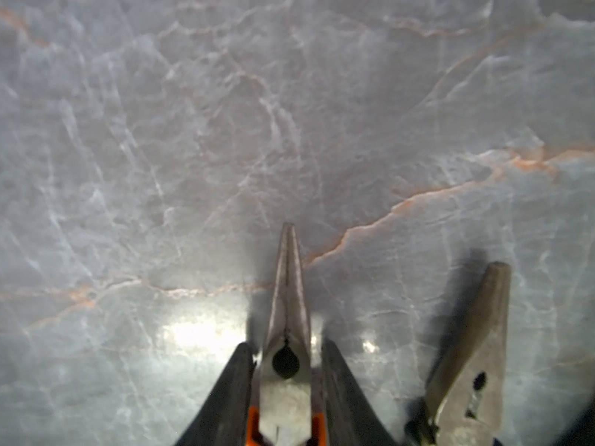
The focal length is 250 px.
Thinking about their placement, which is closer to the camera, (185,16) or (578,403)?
(185,16)

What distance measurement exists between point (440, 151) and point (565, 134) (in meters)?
0.034

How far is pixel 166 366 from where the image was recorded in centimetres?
10.4

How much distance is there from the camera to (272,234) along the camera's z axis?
0.282 feet

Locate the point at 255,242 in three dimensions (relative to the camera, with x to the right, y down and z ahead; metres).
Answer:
(-0.015, 0.006, 0.087)

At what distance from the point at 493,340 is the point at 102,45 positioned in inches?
5.79

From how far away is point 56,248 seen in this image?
0.297ft

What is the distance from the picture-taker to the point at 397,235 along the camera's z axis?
8.5cm

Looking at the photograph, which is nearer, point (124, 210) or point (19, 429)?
point (124, 210)

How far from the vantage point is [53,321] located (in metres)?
0.100

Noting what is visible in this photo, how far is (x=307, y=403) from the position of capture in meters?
0.084

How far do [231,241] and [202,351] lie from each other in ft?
0.156

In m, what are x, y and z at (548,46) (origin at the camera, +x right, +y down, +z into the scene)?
(0.066, -0.044, 0.069)

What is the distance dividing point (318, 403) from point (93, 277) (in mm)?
101

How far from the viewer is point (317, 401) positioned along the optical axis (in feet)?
0.341

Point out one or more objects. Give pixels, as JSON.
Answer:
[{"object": "long-nose pliers", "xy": [286, 293]}]

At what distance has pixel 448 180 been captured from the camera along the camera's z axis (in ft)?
0.260
